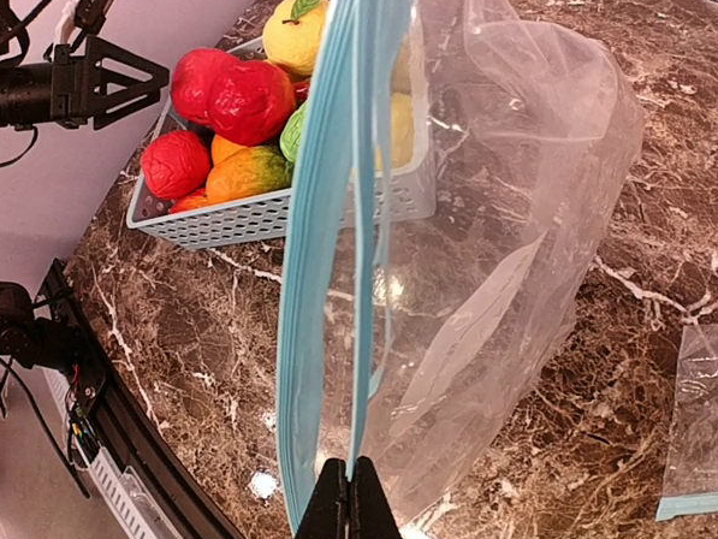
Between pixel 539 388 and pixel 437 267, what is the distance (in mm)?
109

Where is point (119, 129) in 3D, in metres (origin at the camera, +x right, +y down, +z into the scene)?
(-0.385, -0.226, 0.562)

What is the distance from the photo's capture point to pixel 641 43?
294 millimetres

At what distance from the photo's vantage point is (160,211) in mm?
385

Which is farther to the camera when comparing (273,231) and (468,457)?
(273,231)

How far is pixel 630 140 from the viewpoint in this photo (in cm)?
27.4

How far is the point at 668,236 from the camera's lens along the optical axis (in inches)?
9.53

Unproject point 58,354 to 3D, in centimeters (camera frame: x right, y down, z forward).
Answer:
(-37.1, 10.6, 40.9)

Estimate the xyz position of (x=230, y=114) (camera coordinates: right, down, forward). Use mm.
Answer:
(-99, -119, 292)

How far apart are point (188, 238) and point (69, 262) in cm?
33.6

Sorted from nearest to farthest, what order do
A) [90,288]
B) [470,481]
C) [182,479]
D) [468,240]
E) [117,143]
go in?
[470,481] → [468,240] → [182,479] → [90,288] → [117,143]

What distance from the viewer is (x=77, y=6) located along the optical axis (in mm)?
251

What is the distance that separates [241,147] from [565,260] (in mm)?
282

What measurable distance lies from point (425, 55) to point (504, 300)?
19.6cm

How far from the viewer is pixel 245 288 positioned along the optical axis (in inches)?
14.73

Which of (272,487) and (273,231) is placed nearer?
(272,487)

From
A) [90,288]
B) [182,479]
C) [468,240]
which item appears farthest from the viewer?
[90,288]

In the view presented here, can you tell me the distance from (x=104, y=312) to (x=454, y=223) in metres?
0.44

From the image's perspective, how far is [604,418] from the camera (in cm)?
22.5

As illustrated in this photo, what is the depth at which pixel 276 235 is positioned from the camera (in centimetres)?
36.5

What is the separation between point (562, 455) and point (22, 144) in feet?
2.40

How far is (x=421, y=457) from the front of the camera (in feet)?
0.85
